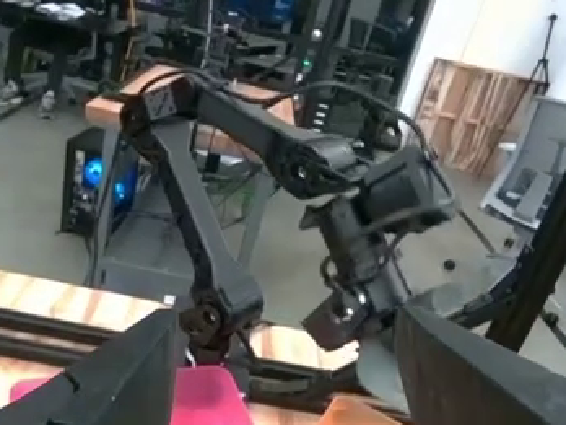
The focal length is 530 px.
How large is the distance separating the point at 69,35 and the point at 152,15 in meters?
0.661

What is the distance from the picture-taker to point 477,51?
14.889 feet

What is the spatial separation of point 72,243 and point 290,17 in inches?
77.16

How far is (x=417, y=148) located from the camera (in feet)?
1.607

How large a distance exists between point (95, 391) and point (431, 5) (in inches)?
191.31

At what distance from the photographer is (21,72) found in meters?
4.083

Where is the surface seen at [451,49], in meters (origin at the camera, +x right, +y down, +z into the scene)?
(1.393, -1.352, 4.570)

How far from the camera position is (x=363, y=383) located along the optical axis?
0.516 m

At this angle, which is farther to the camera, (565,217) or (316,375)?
(316,375)

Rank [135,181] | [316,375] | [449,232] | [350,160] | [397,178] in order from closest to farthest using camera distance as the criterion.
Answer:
[397,178] → [350,160] → [316,375] → [135,181] → [449,232]

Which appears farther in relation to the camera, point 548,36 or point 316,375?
point 548,36

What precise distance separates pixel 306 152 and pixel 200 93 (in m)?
0.164

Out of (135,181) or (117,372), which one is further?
(135,181)

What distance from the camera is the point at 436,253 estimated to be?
3384mm

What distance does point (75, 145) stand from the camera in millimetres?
2434

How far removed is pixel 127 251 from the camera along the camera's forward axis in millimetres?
2293

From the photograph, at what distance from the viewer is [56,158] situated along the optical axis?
3.384 meters

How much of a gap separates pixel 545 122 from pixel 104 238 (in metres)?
2.334

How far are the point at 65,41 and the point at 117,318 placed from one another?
150.96 inches

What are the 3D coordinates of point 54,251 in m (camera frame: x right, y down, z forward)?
(-1.085, 0.184, 2.417)

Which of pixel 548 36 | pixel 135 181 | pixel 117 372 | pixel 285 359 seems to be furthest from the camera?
pixel 548 36

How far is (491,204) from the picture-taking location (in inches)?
116.83

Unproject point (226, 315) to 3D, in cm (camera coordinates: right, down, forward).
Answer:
(-6.8, 12.3, 62.6)
